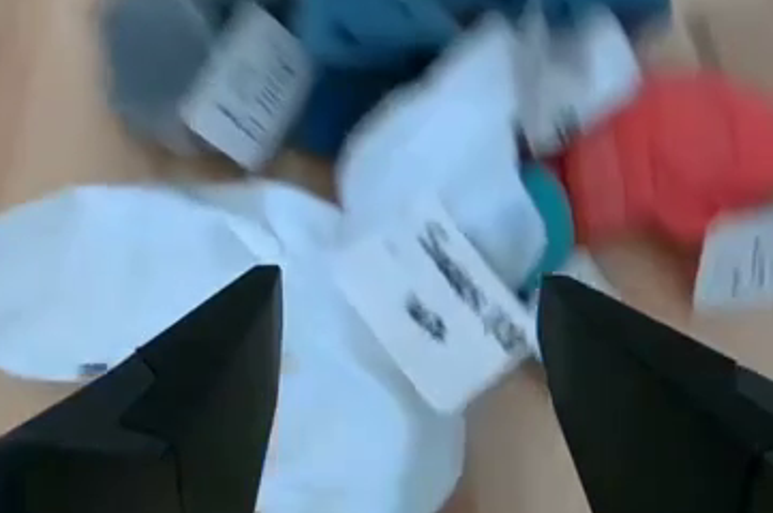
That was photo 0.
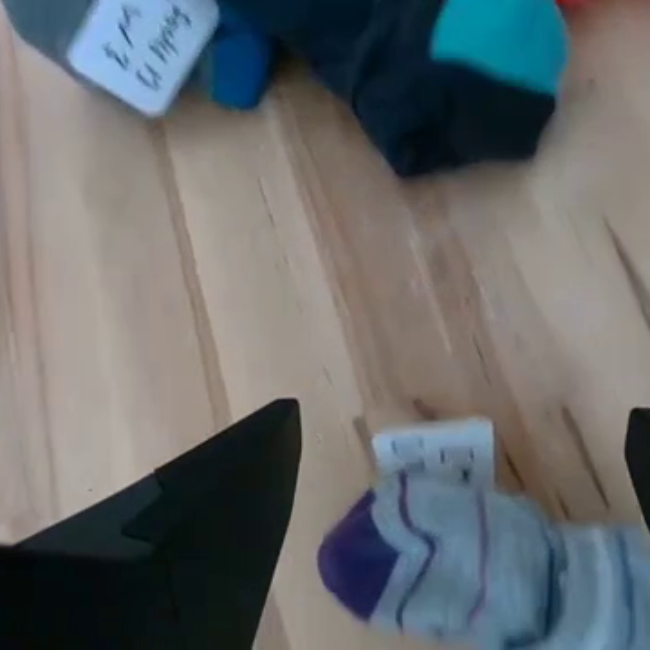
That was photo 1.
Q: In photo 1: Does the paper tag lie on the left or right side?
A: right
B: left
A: A
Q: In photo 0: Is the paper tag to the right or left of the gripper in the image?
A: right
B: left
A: B
